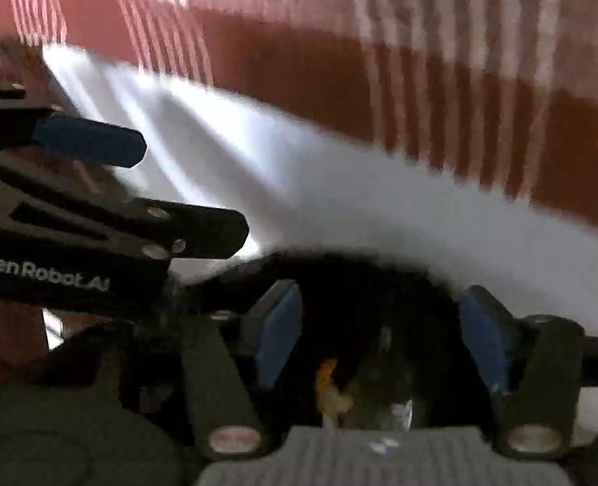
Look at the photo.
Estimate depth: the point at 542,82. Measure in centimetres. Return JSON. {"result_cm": 16}
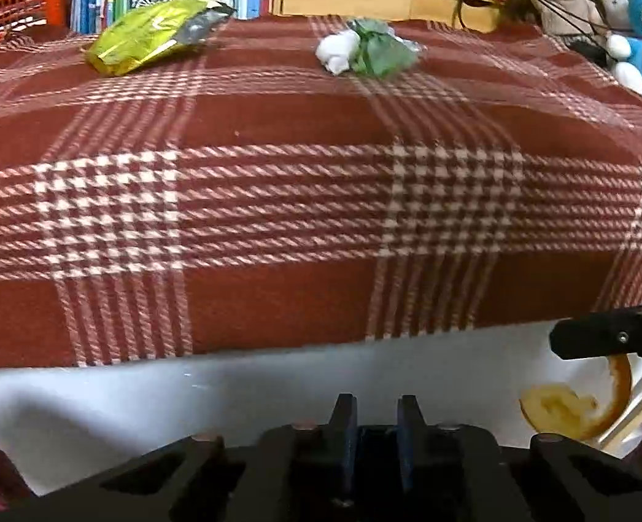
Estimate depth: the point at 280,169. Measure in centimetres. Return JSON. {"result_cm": 25}
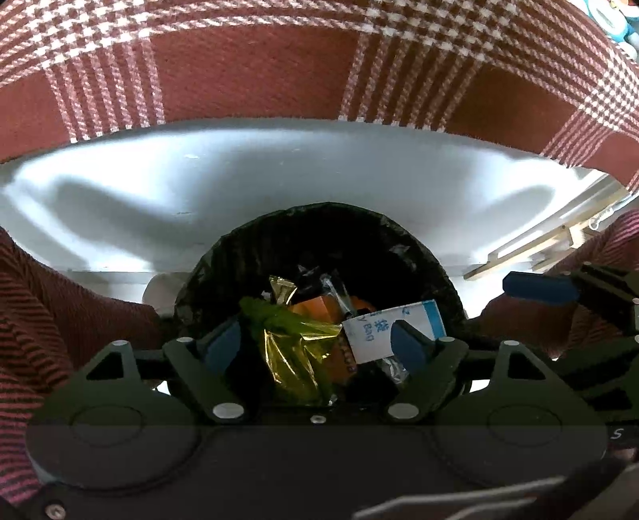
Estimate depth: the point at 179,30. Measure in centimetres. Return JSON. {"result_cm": 12}
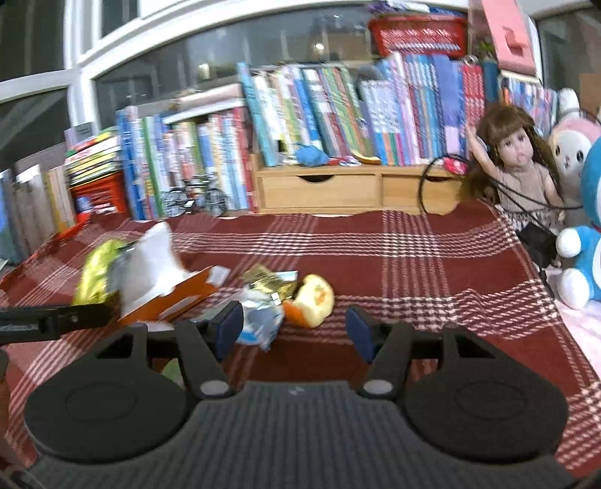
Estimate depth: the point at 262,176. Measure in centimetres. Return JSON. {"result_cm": 57}
